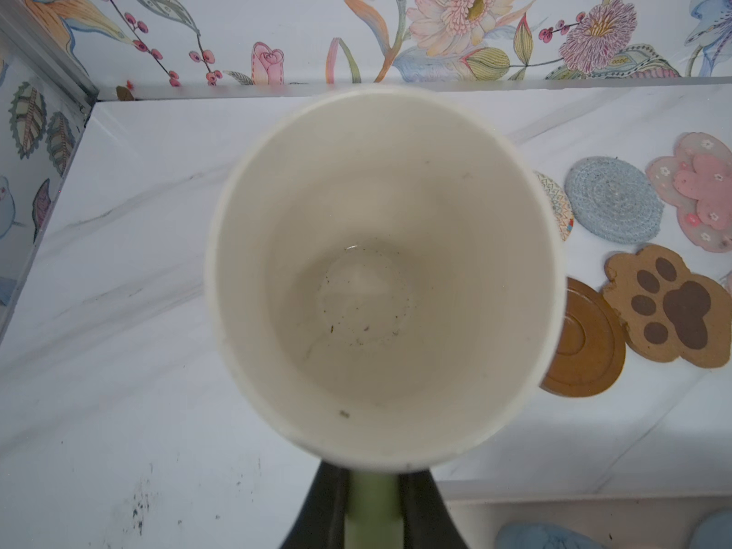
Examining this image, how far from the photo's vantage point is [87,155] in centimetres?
39.7

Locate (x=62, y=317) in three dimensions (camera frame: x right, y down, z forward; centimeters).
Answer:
(-31.2, 4.1, 32.6)

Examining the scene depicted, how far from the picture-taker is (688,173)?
356 millimetres

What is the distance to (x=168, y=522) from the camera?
0.264 meters

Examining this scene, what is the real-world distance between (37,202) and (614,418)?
70.8cm

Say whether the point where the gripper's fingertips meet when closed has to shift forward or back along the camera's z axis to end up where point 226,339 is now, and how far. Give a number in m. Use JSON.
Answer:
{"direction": "back", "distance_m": 0.034}

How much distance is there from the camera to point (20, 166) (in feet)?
1.304

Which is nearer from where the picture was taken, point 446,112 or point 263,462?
point 446,112

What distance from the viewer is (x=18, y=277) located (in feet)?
1.297

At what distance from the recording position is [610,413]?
27.8 centimetres

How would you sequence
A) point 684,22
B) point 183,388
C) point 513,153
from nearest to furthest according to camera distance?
point 513,153
point 183,388
point 684,22

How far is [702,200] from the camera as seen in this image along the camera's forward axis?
343mm

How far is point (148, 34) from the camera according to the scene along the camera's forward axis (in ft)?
1.304

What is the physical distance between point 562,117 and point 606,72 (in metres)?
0.136

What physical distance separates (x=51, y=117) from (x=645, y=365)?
2.535 ft

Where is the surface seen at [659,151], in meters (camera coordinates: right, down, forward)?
(0.367, -0.144, 0.371)

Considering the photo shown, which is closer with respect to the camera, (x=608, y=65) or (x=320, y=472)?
(x=320, y=472)

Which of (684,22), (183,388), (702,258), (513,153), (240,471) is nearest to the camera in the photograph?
(513,153)

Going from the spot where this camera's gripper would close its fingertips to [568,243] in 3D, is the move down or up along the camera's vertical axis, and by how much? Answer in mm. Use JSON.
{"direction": "up", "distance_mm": 81}

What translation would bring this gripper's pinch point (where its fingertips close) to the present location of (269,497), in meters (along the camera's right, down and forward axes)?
(-0.083, 0.127, 0.172)

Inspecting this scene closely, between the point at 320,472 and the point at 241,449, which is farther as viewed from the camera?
the point at 241,449

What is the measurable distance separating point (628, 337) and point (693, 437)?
8.9 cm

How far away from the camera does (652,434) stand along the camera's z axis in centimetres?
27.1

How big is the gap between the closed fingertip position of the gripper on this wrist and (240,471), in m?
0.238

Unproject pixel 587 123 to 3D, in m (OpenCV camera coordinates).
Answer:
(0.288, -0.184, 0.389)

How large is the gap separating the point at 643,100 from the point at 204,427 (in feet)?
2.087

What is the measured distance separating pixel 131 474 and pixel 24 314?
0.663 ft
